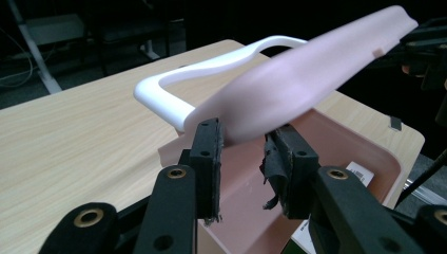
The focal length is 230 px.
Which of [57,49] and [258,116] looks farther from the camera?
[57,49]

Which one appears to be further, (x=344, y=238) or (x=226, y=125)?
(x=226, y=125)

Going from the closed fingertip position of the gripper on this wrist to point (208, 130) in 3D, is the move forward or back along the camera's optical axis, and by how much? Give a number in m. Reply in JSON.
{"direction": "back", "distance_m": 0.022}

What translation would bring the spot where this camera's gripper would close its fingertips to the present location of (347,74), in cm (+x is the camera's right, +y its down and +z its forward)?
(6.3, -3.8, 2.0)

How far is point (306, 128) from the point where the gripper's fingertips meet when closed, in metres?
0.236

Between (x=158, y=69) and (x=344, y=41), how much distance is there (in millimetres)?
519

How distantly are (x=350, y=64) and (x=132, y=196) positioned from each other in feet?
1.026

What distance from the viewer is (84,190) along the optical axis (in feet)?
1.068

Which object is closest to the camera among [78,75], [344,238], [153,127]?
[344,238]

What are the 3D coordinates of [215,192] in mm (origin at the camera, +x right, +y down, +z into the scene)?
(-3, 23, 79)

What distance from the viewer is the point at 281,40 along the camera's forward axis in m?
0.266

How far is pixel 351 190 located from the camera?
0.206ft

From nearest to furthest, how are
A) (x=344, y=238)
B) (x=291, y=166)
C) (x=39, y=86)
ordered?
(x=344, y=238) < (x=291, y=166) < (x=39, y=86)

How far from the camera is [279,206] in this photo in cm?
33.8

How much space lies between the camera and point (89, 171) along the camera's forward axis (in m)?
0.349

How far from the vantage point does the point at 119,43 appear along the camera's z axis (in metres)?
1.214

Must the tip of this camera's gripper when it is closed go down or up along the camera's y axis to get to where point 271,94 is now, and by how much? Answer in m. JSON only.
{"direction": "up", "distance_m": 0.020}

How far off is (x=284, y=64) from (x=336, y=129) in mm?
234

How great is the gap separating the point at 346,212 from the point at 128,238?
0.058 meters

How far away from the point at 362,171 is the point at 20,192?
0.454 meters

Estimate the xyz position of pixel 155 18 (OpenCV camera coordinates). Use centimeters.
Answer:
(-41.3, -65.7, 138.3)

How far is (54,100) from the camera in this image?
0.462 m

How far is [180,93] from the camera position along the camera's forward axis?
52.1 centimetres

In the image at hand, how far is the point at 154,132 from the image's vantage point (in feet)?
1.387

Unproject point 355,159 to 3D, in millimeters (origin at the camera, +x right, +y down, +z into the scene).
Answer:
(169, 41, 291)

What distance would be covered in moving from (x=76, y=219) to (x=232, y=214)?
11.38 inches

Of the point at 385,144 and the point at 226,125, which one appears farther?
the point at 385,144
